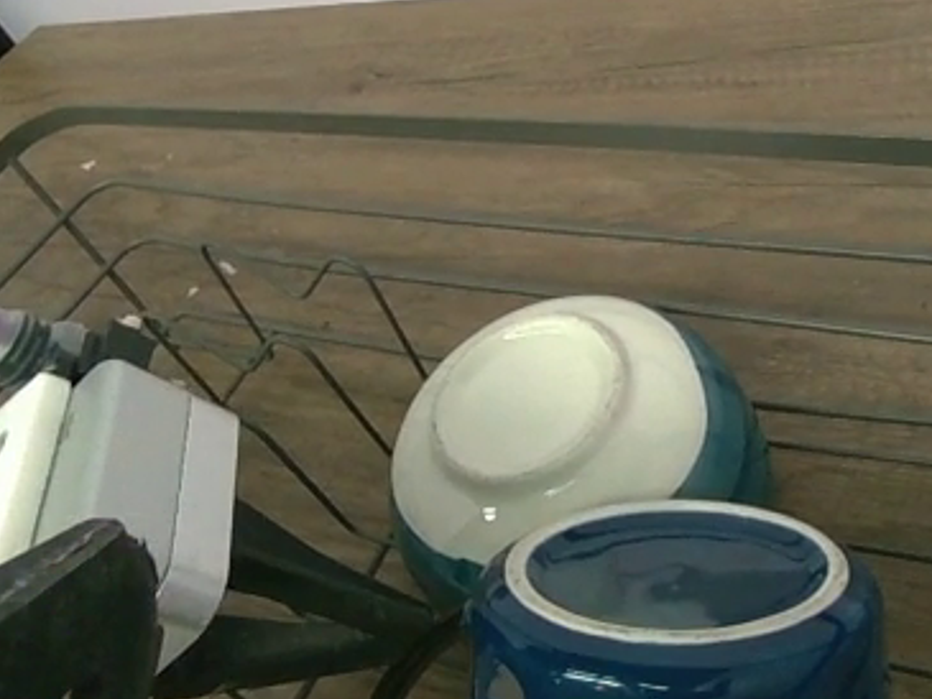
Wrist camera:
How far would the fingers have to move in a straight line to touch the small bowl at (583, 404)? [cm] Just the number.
16.7
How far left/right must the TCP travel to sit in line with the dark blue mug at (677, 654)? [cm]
right: 1.1
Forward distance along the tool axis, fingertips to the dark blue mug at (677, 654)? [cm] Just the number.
5.5
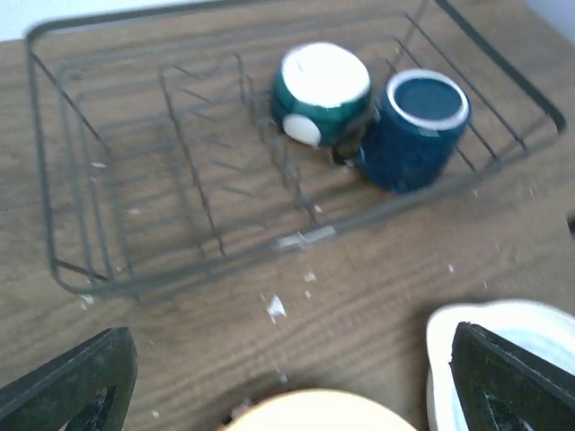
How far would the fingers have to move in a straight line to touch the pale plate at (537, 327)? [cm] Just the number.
31.3
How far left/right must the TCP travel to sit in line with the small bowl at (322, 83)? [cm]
right: 3.0
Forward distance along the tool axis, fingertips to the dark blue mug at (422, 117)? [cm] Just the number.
23.2
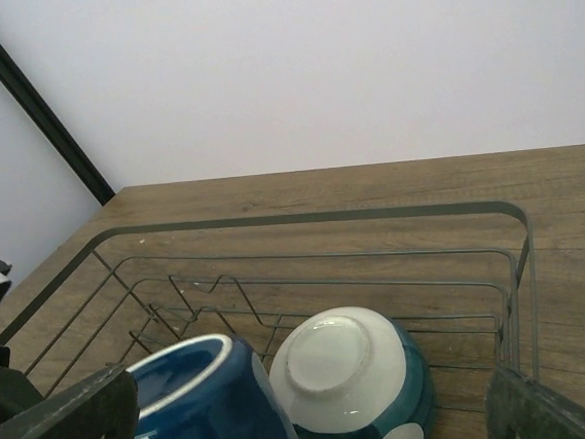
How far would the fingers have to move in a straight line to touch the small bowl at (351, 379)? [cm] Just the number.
14.8
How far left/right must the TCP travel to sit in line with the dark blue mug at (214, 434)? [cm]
left: 3.3
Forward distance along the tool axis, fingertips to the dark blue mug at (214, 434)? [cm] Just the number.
2.6
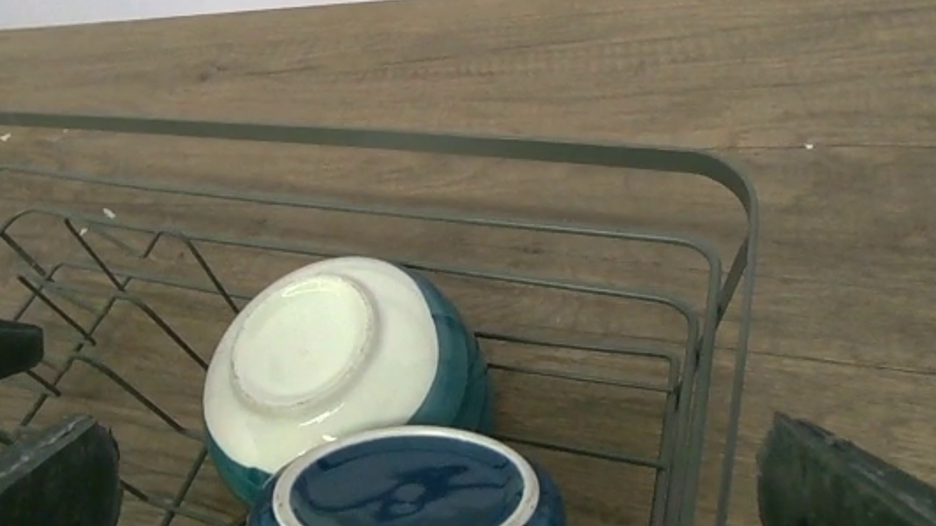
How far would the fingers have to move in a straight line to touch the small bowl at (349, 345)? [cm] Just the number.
14.5
